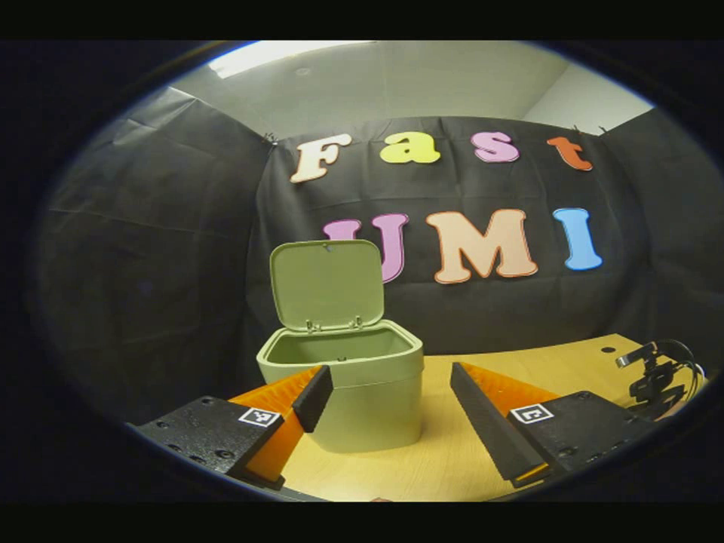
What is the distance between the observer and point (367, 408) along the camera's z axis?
0.862 ft

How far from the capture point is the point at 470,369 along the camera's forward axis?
0.121 metres

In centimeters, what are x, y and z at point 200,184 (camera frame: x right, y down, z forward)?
(-57.7, -33.9, 63.6)

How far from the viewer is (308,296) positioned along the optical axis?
41.0cm

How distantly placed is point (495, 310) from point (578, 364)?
0.373 metres

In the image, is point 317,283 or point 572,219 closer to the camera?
point 317,283

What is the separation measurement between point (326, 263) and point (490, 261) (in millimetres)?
549

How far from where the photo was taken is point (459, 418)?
0.399 metres

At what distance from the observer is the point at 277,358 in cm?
30.6

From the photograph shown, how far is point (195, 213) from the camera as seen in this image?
0.625 m

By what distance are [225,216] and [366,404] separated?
33.63 inches

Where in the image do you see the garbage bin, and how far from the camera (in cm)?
(362,392), 25.3 cm

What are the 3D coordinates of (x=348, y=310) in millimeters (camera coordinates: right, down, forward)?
(-26, 80, 428)

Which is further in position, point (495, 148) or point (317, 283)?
point (495, 148)

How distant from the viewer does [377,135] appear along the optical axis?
35.55 inches

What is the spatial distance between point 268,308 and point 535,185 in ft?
3.812

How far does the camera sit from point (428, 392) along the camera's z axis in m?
0.548

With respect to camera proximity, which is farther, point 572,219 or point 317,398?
point 572,219
